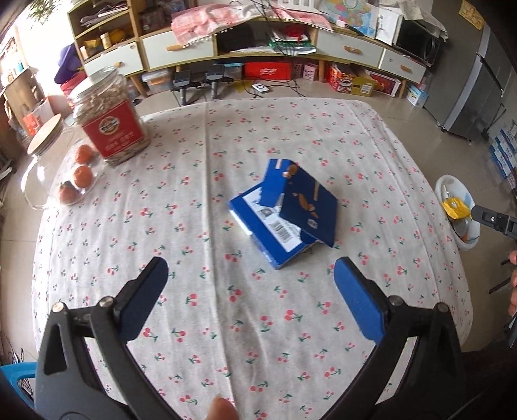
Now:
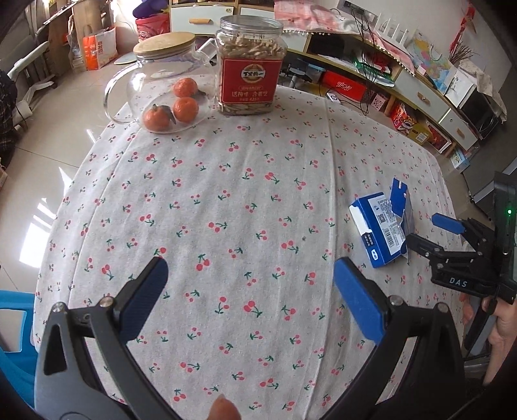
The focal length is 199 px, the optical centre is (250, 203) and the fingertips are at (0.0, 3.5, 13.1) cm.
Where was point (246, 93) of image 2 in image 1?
[115, 142]
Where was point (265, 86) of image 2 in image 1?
[126, 129]
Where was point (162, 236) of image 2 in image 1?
[84, 287]
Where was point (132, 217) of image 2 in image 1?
[67, 278]
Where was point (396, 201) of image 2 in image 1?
[271, 188]
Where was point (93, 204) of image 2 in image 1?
[47, 275]
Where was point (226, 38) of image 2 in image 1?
[78, 108]
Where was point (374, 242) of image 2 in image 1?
[260, 244]
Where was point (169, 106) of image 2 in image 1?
[70, 180]
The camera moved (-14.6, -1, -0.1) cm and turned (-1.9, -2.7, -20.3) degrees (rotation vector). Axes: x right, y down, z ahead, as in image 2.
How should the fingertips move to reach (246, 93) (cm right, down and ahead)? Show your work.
Match in image 1: (115, 142)
Lens distortion: too large to triangulate
Depth by eye ≈ 25.5 cm
Right of the camera ≈ -0.5 cm
Down from the camera ≈ -15.8 cm
From the fingertips = (right, down, depth) − fingertips = (-0.5, -15.8, 25.5) − (0.0, 3.5, 13.1) = (-0.5, -19.3, 12.4) cm
Between the fingers? no
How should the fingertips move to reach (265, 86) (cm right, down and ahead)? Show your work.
Match in image 1: (126, 129)
Lens distortion: too large to triangulate
Depth by eye ≈ 25.1 cm
Right of the camera ≈ 2.2 cm
Down from the camera ≈ -16.8 cm
From the fingertips = (right, down, depth) − fingertips = (2.2, -16.8, 25.1) − (0.0, 3.5, 13.1) = (2.2, -20.3, 12.0) cm
Between the fingers? no
